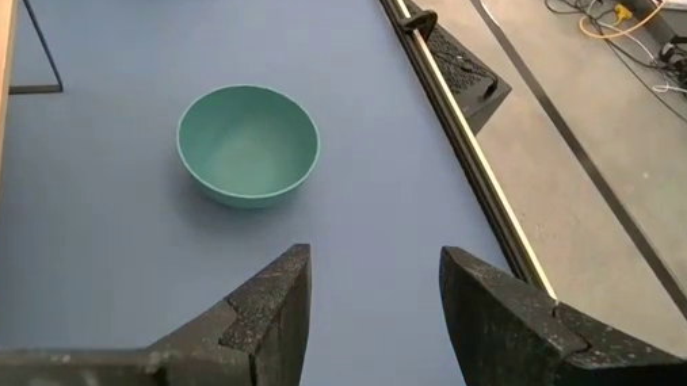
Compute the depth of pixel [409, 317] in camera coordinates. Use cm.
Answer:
It's roughly 48 centimeters from the lens.
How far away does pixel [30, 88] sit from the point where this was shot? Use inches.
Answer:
The depth is 20 inches.
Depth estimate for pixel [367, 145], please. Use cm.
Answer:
Roughly 59 centimeters from the viewpoint.
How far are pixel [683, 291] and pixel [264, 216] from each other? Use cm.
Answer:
Somewhere around 175 centimeters.
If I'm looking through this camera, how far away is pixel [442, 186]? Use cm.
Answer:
Its depth is about 58 centimeters.
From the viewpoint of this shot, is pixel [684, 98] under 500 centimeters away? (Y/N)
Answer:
Y
